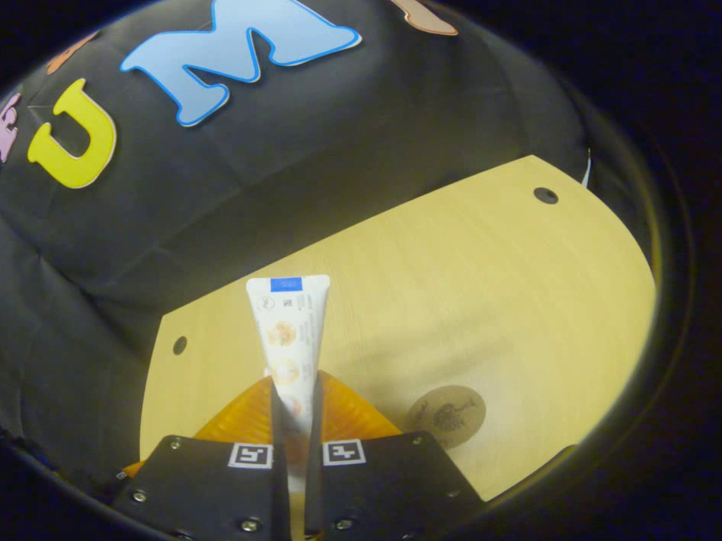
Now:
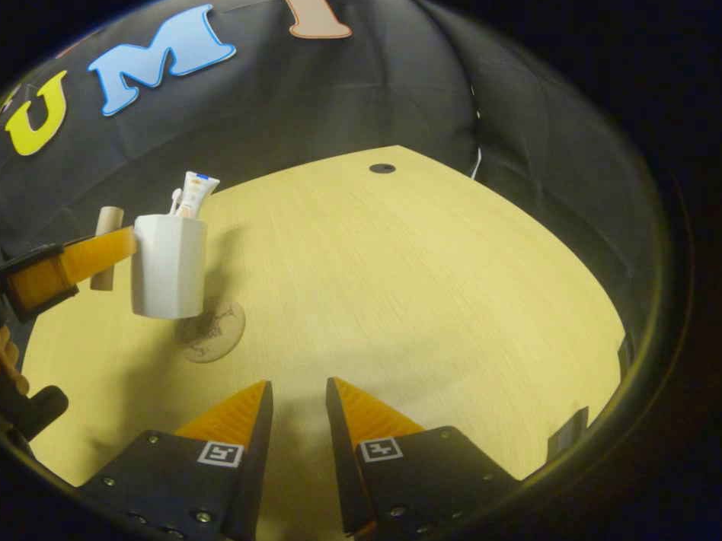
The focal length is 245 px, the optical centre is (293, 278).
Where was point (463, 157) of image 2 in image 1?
[581, 168]
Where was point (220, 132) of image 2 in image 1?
[366, 145]
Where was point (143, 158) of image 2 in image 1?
[265, 181]
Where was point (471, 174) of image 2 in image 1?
[586, 186]
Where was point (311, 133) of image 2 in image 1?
[463, 146]
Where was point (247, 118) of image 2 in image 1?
[396, 127]
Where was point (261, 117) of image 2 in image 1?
[411, 126]
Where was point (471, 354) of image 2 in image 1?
out of view
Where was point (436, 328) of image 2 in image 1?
out of view
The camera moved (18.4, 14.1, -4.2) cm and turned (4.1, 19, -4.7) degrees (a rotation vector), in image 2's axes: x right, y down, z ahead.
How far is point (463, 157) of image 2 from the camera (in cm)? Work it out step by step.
Same point in image 1: (581, 168)
Lens distortion: too large to triangulate
Depth by eye ≈ 49.2 cm
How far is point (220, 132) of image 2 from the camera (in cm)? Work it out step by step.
Same point in image 1: (366, 145)
Lens distortion: too large to triangulate
Depth by eye ≈ 43.8 cm
